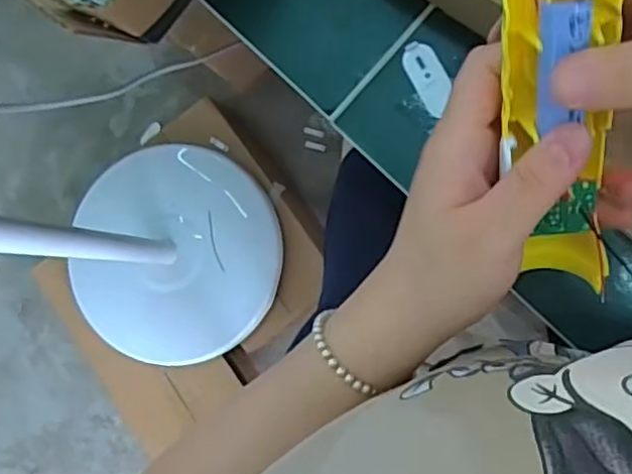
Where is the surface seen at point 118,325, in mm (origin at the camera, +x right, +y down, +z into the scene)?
(-325, 146, 1101)

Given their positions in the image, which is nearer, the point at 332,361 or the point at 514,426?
the point at 514,426

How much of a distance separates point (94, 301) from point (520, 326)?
85.6 cm

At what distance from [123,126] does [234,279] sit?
381mm

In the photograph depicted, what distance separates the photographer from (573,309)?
1.241ft

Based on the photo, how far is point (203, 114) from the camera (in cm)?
112.5

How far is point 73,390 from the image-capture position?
1241mm

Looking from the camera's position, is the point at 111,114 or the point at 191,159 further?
the point at 111,114

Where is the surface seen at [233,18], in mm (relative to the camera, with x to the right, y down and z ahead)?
(-52, -140, 426)

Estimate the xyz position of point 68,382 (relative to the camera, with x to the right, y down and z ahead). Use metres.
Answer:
(-0.460, 0.272, 1.243)

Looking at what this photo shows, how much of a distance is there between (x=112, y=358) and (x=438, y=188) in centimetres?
101.3

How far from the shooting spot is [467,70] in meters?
0.261

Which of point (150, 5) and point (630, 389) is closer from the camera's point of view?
point (630, 389)

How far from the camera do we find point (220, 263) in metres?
1.062

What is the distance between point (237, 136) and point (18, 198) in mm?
459

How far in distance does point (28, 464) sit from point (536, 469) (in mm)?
1279

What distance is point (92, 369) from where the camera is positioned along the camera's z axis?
119.9 cm

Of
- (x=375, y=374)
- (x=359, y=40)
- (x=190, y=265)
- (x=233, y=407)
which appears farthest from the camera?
(x=190, y=265)

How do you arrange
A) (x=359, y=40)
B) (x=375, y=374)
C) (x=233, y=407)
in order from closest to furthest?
(x=375, y=374) < (x=233, y=407) < (x=359, y=40)

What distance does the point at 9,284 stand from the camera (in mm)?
1252

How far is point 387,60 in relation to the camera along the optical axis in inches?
15.77

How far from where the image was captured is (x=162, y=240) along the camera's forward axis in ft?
3.562

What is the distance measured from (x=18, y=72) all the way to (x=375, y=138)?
3.326 feet
